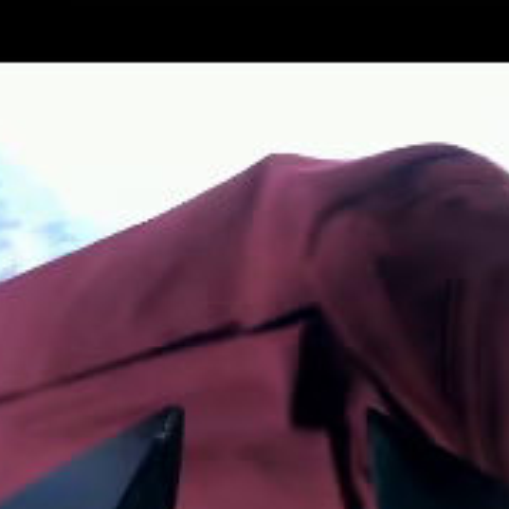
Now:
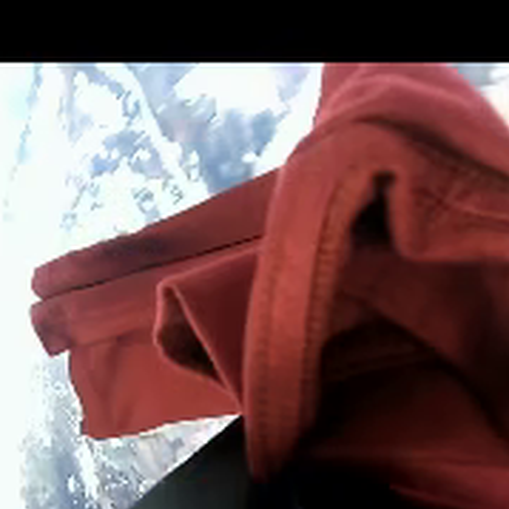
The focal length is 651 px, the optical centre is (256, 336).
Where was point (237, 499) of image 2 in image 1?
on the gripper
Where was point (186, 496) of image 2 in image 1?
on the gripper
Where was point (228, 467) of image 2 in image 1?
on the gripper
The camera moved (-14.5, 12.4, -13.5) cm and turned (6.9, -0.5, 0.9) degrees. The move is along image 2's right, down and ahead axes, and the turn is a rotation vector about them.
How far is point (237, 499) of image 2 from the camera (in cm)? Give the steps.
Same point in image 1: it moves with the camera, so can't triangulate
Depth ≈ 11.7 cm
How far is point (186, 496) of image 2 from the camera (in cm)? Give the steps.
Same point in image 1: it moves with the camera, so can't triangulate
Depth ≈ 11.4 cm
